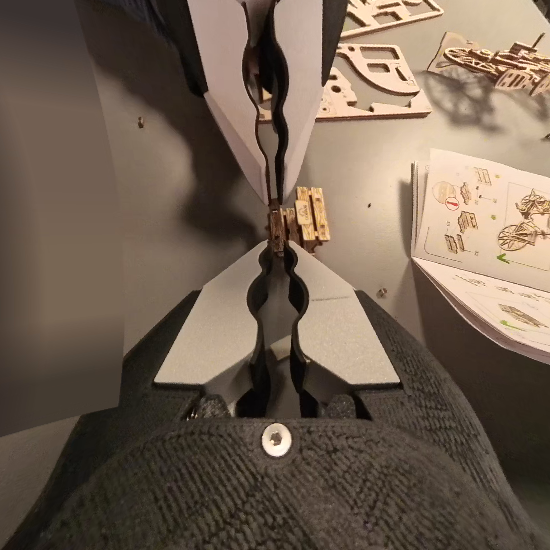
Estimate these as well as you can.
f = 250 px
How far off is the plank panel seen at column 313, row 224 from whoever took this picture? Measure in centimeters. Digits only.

14.6

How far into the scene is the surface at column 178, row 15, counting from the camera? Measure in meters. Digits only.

0.108

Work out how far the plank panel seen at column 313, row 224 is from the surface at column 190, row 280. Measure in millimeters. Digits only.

81

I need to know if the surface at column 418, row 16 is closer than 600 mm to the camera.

Yes

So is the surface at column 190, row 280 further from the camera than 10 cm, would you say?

Yes

